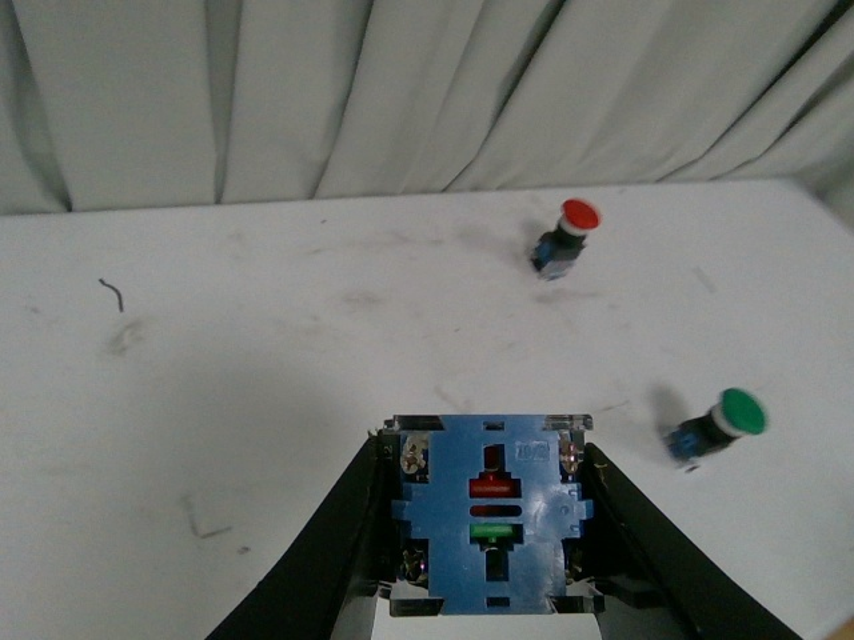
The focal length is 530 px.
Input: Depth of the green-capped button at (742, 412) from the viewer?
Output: ~39.0 centimeters
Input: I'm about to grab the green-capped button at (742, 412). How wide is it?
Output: ~3.8 centimeters
